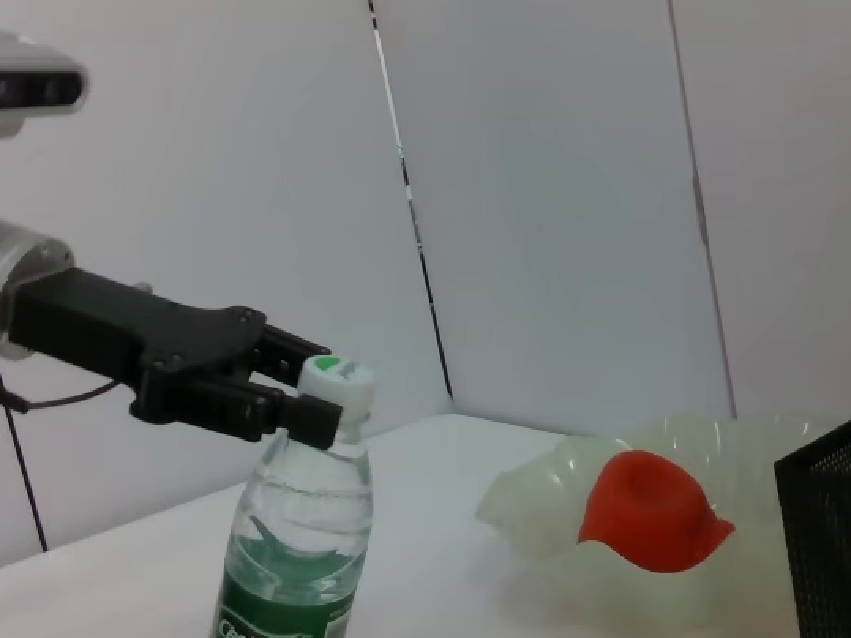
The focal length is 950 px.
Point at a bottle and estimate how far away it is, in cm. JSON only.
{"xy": [291, 575], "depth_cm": 40.3}
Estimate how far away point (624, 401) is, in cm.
76.7
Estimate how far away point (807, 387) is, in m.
0.616
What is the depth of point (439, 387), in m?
0.989
